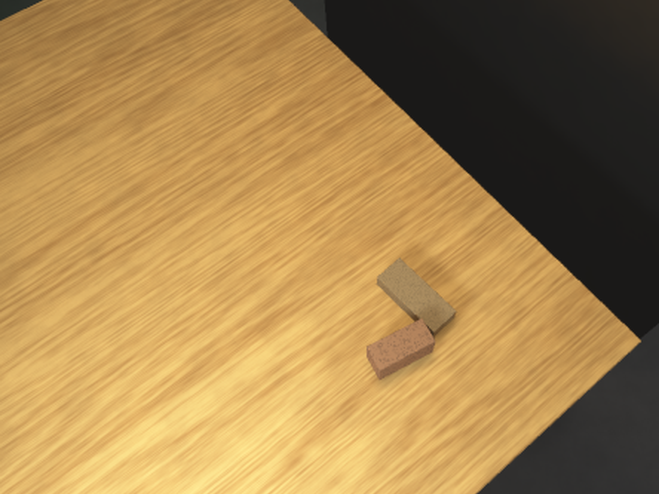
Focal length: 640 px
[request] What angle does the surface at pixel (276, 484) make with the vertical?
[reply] roughly 90°
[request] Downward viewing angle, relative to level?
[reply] roughly 63°
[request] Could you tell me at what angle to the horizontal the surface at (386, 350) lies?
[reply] roughly 0°
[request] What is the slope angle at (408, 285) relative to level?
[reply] roughly 0°
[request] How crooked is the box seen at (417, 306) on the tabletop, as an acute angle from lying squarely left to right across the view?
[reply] roughly 48°
